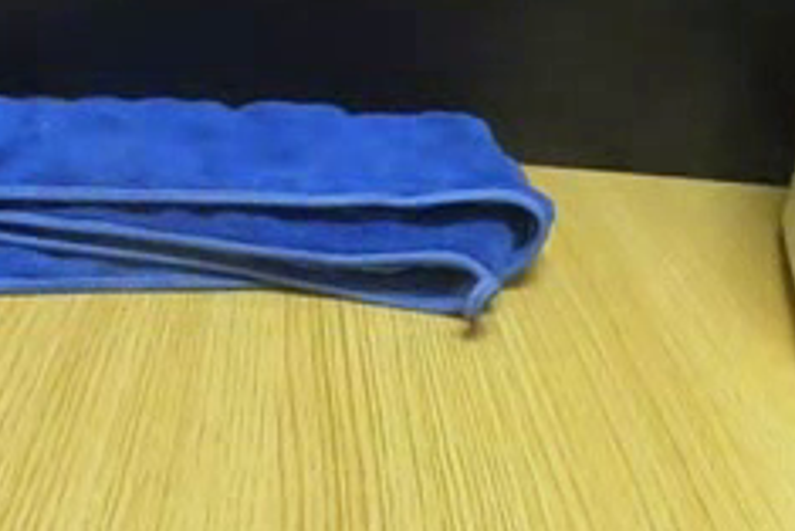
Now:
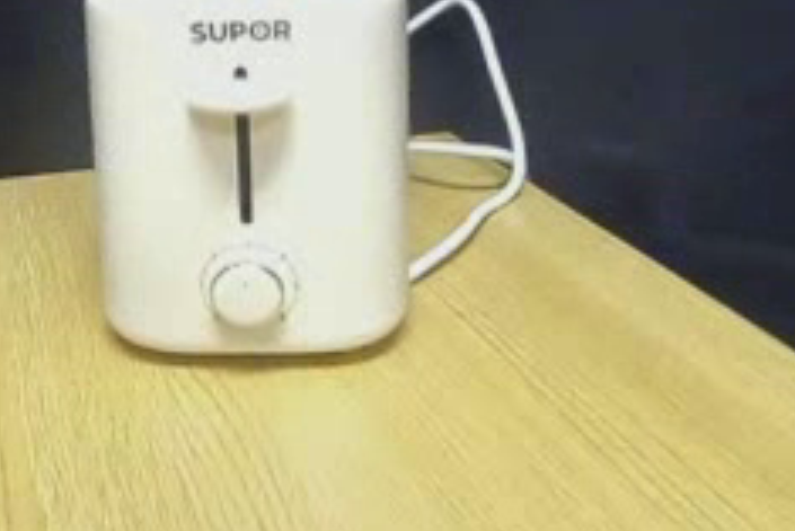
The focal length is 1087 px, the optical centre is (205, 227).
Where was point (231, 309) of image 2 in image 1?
out of view
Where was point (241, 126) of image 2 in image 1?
out of view
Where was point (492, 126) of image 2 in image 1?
out of view
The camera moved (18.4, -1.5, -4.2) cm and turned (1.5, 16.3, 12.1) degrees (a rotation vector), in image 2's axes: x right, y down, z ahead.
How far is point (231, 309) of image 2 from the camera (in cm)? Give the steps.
Match in image 1: out of view, so can't triangulate
Depth by eye: about 43.2 cm
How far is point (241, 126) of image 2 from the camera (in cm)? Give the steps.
Match in image 1: out of view, so can't triangulate
Depth by eye: about 41.5 cm
